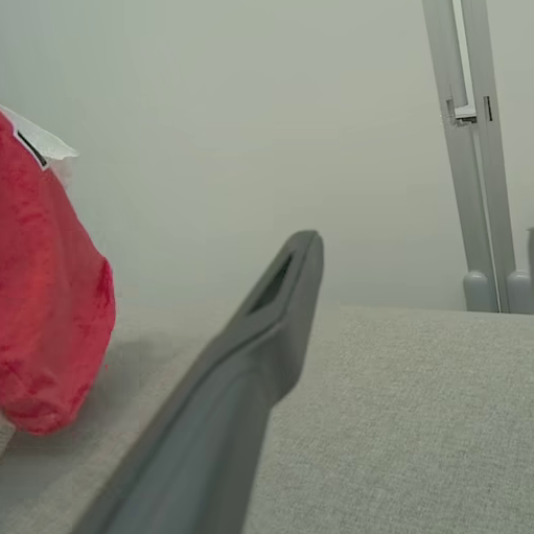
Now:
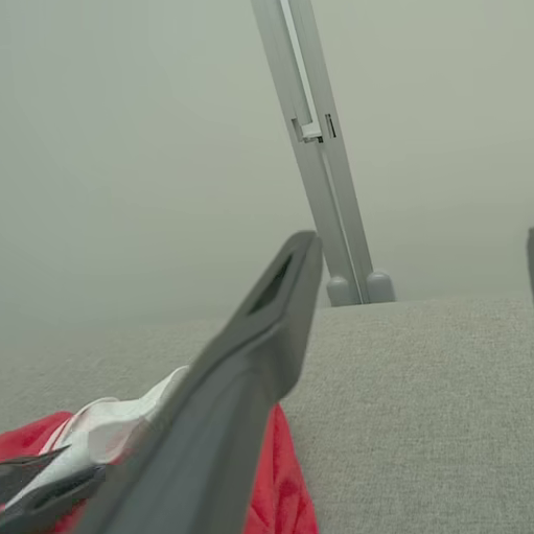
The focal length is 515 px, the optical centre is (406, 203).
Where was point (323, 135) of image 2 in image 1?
[477, 118]
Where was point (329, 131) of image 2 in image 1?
[486, 114]
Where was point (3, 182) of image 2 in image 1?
[167, 145]
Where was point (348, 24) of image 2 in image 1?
out of view
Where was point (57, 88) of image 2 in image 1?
[222, 58]
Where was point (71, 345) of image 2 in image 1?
[220, 314]
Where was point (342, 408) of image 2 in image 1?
[515, 446]
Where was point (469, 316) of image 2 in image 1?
out of view
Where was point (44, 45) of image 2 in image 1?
[213, 15]
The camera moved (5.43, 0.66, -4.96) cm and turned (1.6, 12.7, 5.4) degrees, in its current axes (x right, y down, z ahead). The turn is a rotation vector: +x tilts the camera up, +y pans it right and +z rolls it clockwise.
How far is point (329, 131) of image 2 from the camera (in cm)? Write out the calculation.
In image 1: (486, 114)
Lens distortion: small
Without the rotation = (486, 114) rotated by (-1.6, -12.7, -5.4) degrees = (363, 128)
Parallax in x = 363 − 329 = 34 px
Pixels from centre = 363 − 406 = -43 px
Depth = (focal length × move right − pixels from centre × move ahead) / parallax = (515 × 5.43 − (-43) × (-4.96)) / 34 = (2796.45 − 213.28) / 34 = 2583.17 / 34 = 76.0 cm
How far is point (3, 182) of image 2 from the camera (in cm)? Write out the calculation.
In image 1: (167, 145)
Lens distortion: too large to triangulate
Depth ≈ 84.8 cm
